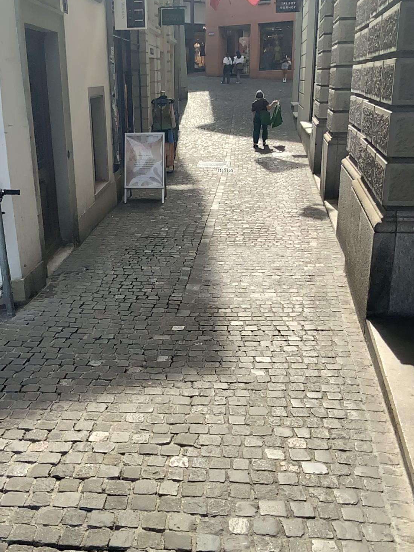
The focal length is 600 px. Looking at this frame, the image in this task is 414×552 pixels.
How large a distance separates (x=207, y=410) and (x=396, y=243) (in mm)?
1835

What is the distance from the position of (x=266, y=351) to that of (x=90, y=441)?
1.53 metres

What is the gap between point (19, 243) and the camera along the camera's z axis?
191 inches

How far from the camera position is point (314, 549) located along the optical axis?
2190 mm

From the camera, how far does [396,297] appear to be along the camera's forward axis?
423cm

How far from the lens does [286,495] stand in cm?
250

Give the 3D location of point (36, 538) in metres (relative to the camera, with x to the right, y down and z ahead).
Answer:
(-0.63, 0.97, 2.20)

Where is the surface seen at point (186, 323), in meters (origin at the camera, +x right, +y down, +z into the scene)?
(-0.15, 0.35, 4.52)

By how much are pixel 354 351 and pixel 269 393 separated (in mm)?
863

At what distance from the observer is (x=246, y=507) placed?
242 centimetres

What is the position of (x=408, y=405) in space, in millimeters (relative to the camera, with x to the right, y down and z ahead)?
(1026, 660, 3127)

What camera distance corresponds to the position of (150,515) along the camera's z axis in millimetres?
2350

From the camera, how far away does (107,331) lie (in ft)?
14.2

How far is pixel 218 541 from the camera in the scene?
87.3 inches

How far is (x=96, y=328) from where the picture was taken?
14.4 ft

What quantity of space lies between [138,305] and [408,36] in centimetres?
271
